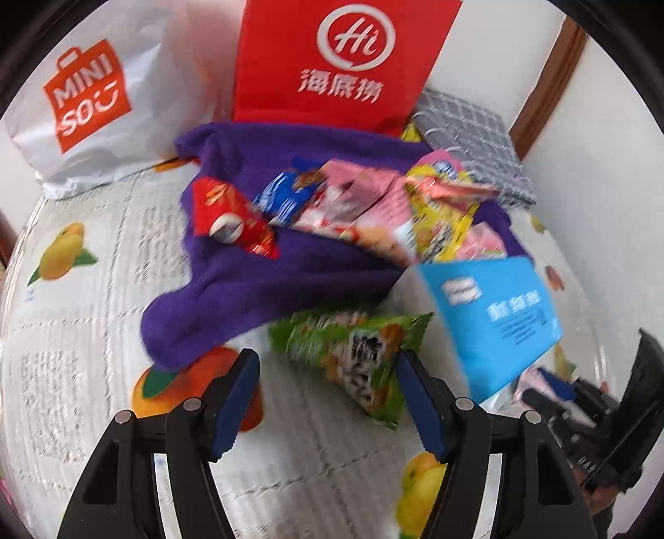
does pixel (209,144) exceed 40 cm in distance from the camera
no
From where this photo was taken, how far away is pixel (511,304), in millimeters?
138 mm, roughly.
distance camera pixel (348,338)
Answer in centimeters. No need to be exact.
Estimated at 12 cm.
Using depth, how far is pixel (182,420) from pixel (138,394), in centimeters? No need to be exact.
Looks like 8 cm.
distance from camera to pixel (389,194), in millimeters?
Roughly 155 mm.
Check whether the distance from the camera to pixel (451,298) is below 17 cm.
yes
